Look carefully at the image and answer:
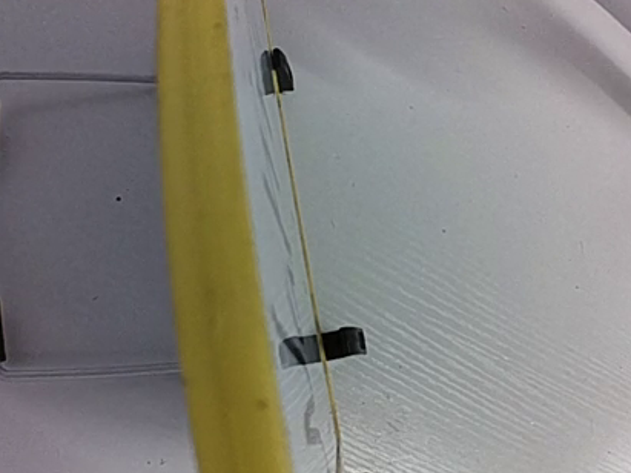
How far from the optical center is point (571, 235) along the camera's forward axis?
1.149ft

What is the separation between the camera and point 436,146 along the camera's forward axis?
1.087ft

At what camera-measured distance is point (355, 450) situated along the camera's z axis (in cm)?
24.1

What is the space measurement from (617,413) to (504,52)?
300 mm

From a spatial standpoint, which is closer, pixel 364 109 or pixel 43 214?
pixel 43 214

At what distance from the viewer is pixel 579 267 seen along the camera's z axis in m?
0.342

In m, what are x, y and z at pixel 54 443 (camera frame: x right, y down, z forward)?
(-0.113, 0.089, 0.195)

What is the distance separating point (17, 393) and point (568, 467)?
308 mm

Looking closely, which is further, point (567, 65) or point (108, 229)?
point (567, 65)

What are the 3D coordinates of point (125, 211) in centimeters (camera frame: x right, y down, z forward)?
(-9.3, -1.2, 24.4)

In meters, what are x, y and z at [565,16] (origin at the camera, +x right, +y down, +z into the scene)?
(0.264, -0.233, 0.476)

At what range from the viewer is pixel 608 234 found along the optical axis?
0.369 meters

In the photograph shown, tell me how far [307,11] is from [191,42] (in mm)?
324

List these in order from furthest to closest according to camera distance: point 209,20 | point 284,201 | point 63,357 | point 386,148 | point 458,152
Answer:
1. point 458,152
2. point 386,148
3. point 284,201
4. point 63,357
5. point 209,20

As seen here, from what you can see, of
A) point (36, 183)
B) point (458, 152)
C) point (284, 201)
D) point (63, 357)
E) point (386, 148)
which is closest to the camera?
point (63, 357)

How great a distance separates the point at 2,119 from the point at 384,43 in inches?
10.02

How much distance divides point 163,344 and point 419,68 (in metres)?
0.255

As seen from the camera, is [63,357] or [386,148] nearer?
[63,357]

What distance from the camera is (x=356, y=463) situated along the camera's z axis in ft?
0.785

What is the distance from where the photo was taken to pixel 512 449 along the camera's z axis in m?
0.270

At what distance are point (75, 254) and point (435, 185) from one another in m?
0.212

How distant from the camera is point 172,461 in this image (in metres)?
0.210

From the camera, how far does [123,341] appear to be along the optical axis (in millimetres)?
222
